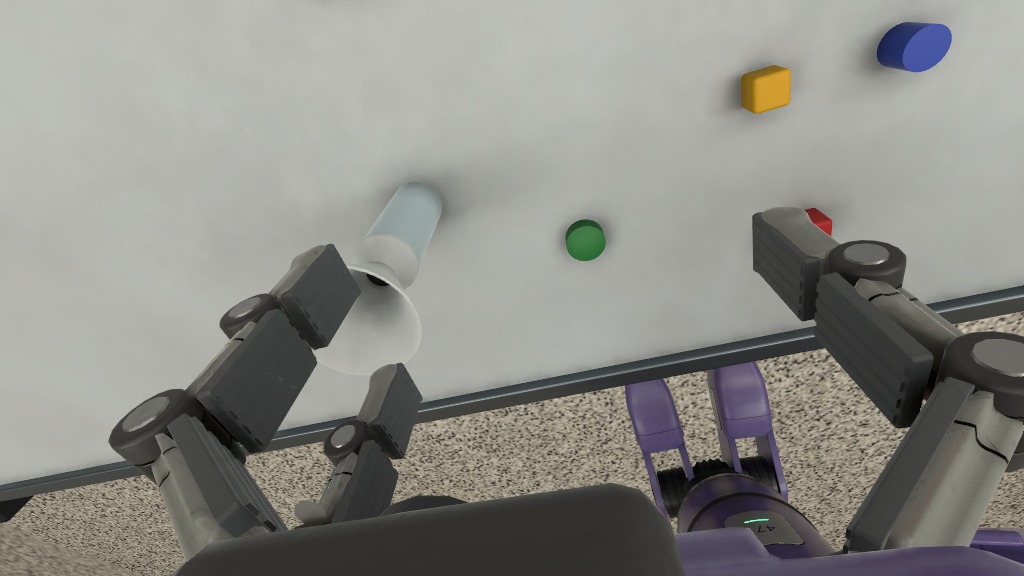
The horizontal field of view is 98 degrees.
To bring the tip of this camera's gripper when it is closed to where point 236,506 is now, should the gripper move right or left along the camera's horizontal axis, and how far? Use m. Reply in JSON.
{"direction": "left", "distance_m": 0.054}

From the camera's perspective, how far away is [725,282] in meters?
0.54

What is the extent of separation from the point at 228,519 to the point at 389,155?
1.487 ft

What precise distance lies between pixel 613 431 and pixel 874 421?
1074 millimetres

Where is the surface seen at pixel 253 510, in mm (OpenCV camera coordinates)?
(-38, 33, 66)

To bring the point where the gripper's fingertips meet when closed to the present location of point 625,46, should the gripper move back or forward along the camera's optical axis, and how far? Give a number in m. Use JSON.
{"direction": "forward", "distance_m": 0.257}

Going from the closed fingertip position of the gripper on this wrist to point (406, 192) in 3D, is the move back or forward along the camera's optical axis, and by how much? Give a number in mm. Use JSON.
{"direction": "forward", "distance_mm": 307}

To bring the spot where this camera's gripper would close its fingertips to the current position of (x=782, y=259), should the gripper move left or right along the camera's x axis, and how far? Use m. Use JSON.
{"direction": "right", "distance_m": 0.060}

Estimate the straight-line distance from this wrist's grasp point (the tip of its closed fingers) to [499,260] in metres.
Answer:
0.39

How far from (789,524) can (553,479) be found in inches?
63.52

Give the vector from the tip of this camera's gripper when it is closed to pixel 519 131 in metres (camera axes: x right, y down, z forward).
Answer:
(-0.007, -0.159, 0.302)

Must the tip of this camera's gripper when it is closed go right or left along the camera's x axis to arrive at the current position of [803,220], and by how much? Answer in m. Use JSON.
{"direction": "right", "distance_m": 0.067}

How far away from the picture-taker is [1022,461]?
0.257ft

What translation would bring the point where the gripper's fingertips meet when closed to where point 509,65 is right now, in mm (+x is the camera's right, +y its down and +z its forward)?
(-17, -210, 269)

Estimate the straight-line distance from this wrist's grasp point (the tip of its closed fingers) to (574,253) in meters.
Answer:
0.36

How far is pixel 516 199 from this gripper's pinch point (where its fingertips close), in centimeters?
35.5

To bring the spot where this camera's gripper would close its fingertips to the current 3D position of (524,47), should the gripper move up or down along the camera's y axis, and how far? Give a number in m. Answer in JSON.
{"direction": "up", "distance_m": 0.222}

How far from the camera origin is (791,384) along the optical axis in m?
1.77

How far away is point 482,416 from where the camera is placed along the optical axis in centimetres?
193.5

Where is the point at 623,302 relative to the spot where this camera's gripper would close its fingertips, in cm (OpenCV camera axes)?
(12.6, 1.8, 41.1)
